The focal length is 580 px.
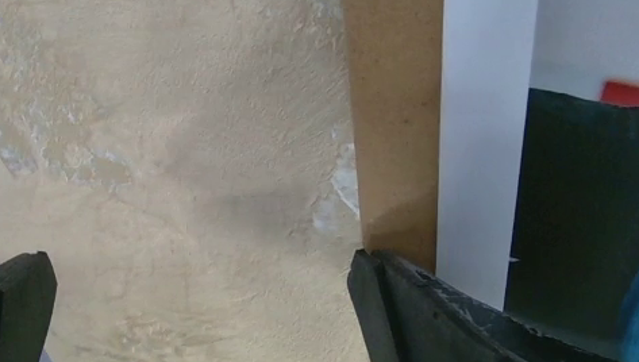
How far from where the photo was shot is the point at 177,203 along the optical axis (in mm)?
182

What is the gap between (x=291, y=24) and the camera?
5.29 inches

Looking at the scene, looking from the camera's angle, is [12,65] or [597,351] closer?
[597,351]

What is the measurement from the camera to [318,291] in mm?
173

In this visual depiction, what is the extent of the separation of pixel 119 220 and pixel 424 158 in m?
0.118

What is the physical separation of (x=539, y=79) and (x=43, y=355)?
28.3cm

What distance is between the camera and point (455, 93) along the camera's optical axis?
0.123 metres

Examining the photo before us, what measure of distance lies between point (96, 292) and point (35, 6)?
0.392ft

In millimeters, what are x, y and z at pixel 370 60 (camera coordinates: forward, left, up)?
(128, -11, 26)

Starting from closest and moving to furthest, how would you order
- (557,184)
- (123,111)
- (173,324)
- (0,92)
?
1. (557,184)
2. (123,111)
3. (0,92)
4. (173,324)

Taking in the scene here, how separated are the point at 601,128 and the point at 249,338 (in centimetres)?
13.1

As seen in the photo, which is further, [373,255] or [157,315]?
[157,315]

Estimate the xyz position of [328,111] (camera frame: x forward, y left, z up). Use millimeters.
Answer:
(142, -2, 17)

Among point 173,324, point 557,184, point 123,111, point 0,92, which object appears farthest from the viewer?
point 173,324

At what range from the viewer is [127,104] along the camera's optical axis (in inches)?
6.72

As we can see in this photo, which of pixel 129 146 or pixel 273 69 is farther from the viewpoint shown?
pixel 129 146

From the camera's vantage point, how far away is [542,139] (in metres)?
0.121

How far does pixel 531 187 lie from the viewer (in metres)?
0.127

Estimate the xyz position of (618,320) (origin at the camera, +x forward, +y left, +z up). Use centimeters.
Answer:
(13.4, -6.3, -3.0)

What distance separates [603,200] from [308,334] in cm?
9.7

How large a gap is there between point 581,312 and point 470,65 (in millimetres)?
61

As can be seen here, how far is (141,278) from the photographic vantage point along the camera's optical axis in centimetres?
21.2

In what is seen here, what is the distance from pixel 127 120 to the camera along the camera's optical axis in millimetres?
174
